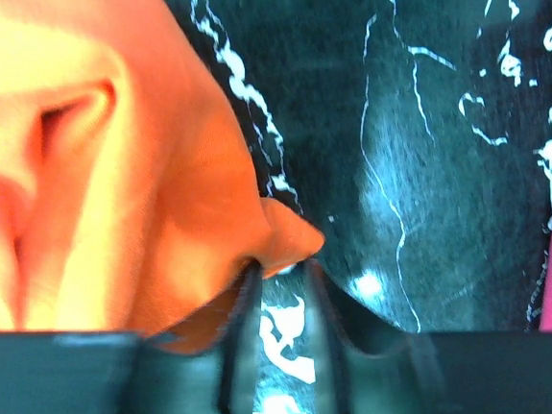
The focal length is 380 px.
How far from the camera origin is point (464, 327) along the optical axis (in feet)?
0.503

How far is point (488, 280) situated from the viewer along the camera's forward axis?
5.78 inches

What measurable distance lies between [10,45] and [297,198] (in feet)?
0.324

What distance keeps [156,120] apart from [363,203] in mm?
78

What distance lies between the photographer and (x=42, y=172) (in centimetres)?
11.9

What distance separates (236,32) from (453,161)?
0.089 m

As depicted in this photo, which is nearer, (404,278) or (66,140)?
(66,140)

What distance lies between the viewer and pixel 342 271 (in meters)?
0.150

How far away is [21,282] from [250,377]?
79mm

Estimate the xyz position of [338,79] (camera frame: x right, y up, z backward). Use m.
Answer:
(0.022, 0.044, -0.131)

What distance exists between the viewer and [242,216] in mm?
135

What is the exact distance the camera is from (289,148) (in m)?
0.139

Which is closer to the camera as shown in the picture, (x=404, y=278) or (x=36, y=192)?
(x=36, y=192)

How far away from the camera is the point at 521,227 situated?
140mm

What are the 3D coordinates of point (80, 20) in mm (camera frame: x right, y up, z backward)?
(-56, 53, -110)

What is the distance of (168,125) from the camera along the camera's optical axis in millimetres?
117

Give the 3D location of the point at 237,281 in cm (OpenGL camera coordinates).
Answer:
(-1.2, -2.3, -11.7)

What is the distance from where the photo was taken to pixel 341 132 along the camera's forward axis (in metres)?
0.136

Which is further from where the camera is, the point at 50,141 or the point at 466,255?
the point at 466,255

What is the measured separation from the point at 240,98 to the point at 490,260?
114mm

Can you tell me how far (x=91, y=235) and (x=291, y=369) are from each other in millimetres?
103
